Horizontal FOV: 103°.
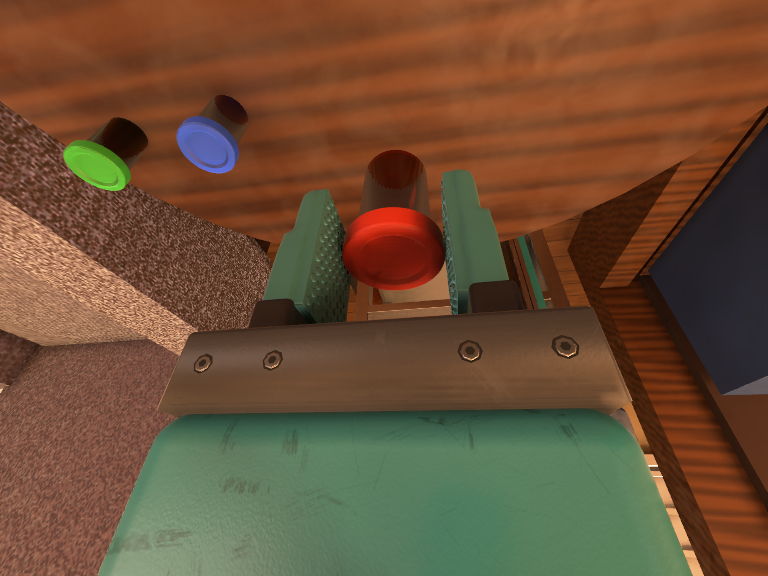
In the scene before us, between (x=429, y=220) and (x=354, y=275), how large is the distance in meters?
0.039

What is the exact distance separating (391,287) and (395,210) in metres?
0.038

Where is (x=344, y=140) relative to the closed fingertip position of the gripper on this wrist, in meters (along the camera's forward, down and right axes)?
(0.150, -0.104, -0.039)

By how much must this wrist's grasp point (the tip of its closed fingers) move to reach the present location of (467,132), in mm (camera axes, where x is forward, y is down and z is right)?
(141, -107, 69)

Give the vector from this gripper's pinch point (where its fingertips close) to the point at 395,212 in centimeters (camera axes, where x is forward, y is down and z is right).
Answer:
(-2.0, 0.2, 0.1)

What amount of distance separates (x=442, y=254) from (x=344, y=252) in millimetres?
37

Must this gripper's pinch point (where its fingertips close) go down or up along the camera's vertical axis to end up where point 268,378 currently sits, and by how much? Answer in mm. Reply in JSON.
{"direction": "down", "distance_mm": 49}

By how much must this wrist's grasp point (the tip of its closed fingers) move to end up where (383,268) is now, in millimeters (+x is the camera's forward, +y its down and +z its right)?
(-1, 21, -3)

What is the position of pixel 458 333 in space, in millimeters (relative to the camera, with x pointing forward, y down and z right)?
(65, 10, 16)

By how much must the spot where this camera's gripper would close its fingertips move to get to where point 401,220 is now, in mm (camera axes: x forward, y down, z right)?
(-22, 6, 3)

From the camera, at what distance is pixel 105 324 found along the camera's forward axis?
810mm

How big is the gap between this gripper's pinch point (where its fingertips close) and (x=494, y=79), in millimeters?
187

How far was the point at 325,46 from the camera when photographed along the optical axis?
0.221 meters

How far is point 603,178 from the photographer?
0.303m

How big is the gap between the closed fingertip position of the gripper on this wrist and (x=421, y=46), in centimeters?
17.1

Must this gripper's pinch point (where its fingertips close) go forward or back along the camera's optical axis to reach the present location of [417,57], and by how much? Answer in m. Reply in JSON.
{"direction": "forward", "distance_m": 0.097}

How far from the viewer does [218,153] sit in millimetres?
233

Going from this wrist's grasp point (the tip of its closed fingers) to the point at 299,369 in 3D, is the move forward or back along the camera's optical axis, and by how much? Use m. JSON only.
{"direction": "back", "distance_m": 0.061}

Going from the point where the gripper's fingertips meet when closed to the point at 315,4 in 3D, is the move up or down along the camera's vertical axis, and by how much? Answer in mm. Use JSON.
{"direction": "up", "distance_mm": 157}

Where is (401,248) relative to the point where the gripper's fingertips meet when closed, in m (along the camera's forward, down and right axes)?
(-0.011, 0.014, 0.003)
